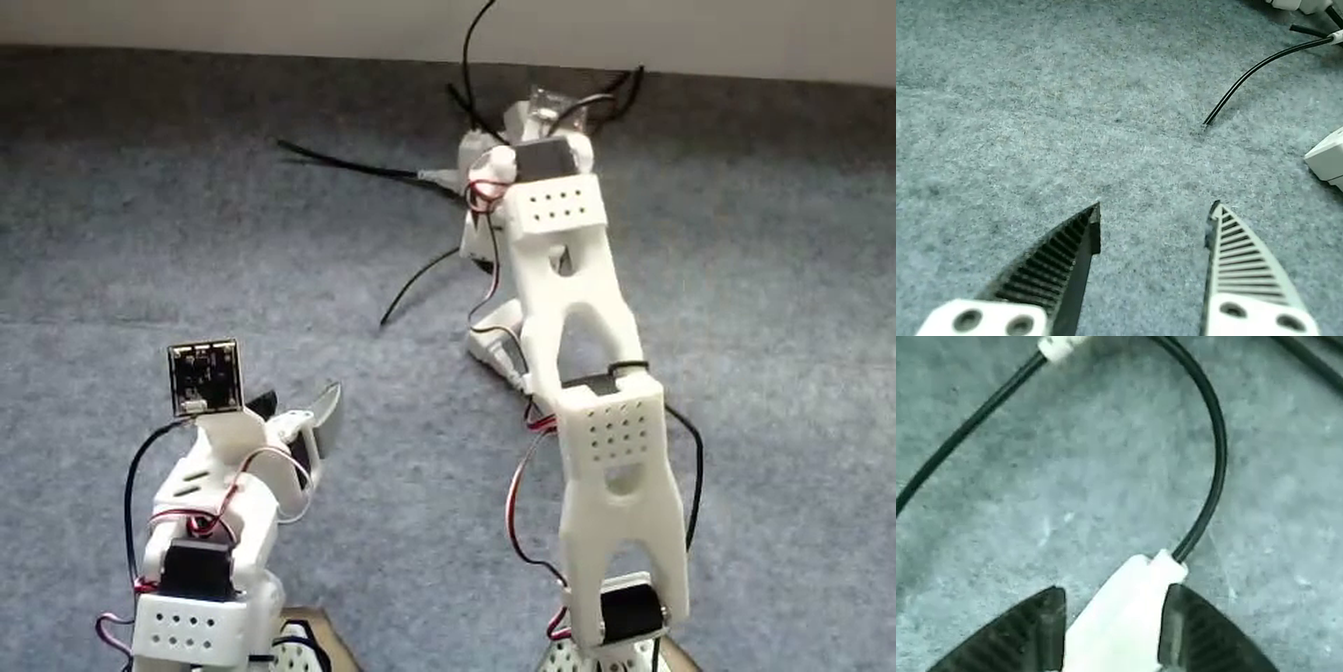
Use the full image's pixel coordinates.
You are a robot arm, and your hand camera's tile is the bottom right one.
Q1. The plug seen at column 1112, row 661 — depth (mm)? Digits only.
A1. 150

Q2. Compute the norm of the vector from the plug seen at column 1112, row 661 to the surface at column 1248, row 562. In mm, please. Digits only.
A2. 54

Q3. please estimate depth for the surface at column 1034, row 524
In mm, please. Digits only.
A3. 168

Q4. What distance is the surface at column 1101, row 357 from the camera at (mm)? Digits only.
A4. 153

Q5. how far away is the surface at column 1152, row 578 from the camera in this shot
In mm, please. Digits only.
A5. 150

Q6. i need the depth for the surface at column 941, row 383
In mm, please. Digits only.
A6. 158

